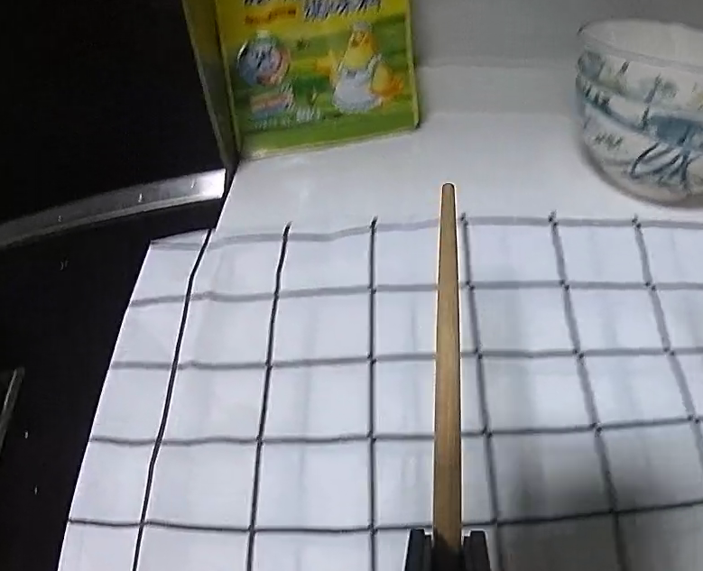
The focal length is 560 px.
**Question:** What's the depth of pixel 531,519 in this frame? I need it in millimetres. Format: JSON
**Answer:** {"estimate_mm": 185}

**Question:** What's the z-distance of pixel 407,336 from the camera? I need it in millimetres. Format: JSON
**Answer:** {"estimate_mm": 250}

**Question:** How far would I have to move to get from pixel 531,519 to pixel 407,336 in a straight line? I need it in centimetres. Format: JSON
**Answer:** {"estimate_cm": 10.0}

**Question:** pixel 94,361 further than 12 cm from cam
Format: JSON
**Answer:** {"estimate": true}

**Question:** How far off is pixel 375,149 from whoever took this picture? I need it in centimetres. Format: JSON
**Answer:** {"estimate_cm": 37.4}

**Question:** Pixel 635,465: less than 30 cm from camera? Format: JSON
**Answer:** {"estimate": true}

